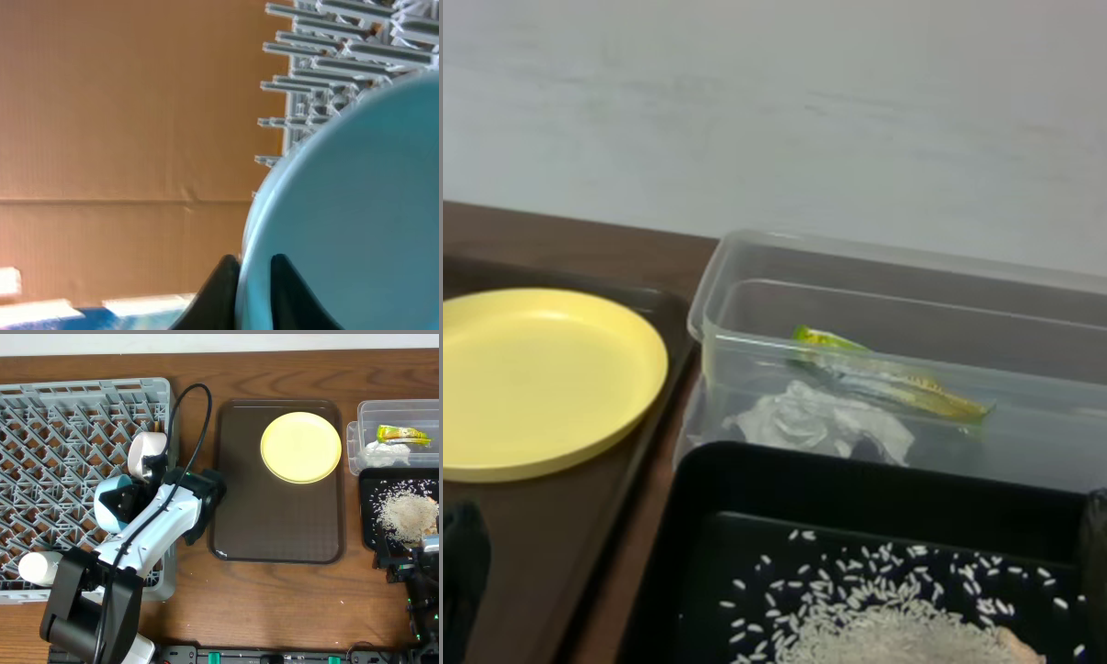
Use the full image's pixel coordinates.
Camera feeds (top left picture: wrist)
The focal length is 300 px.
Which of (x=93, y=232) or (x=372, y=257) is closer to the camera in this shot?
(x=372, y=257)

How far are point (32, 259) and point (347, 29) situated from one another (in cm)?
65.3

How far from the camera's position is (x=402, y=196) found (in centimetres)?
11.5

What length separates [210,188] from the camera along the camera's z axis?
24.21 inches

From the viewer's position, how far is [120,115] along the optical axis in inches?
22.13

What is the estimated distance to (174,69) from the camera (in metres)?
0.560

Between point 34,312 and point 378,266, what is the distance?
2.281 feet

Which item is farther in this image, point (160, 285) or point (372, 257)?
point (160, 285)

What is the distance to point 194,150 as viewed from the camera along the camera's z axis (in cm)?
59.5

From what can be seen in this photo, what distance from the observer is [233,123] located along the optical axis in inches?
23.39

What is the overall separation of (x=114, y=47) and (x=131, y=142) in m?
0.169

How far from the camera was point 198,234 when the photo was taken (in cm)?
63.1

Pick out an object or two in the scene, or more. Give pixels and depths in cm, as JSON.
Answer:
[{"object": "light-blue bowl", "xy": [394, 211], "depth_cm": 11.6}]

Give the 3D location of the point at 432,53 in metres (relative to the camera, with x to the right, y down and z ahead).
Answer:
(0.172, -0.091, 0.223)

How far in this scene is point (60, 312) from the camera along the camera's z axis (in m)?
0.620

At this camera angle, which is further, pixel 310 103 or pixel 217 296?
pixel 310 103

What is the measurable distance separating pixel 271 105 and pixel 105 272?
1.556ft

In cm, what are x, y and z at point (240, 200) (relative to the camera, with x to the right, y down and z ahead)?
(4.7, 7.7, 63.1)
